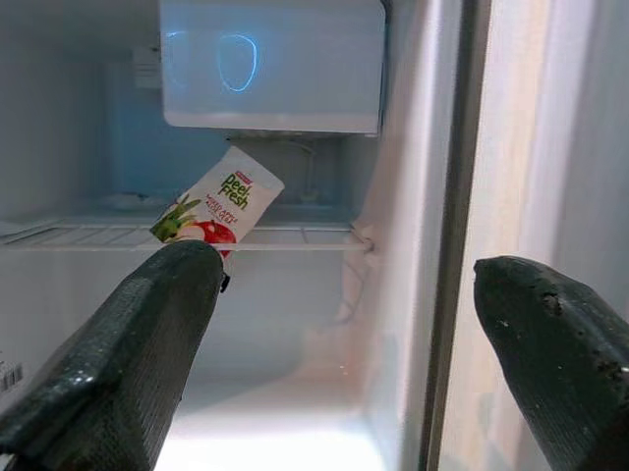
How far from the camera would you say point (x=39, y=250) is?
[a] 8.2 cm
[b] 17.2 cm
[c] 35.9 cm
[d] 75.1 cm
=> [c] 35.9 cm
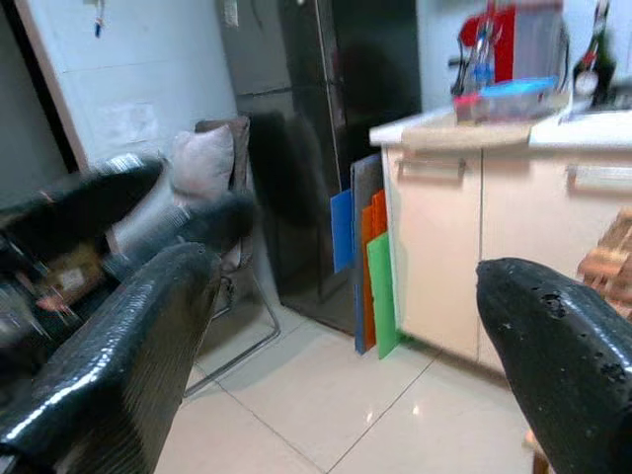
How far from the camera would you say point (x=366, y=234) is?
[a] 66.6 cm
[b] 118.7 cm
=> [b] 118.7 cm
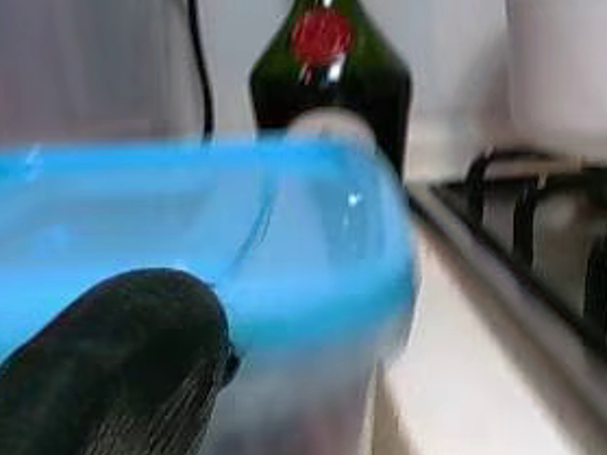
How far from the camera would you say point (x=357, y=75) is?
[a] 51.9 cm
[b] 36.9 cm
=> [a] 51.9 cm
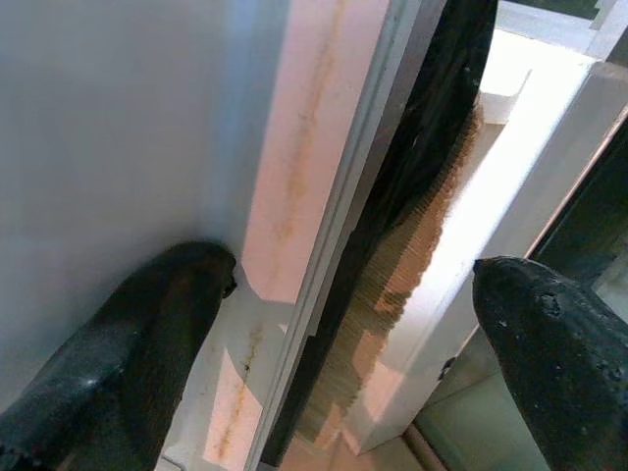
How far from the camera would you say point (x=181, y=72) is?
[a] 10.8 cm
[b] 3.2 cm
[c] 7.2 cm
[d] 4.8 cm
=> [c] 7.2 cm
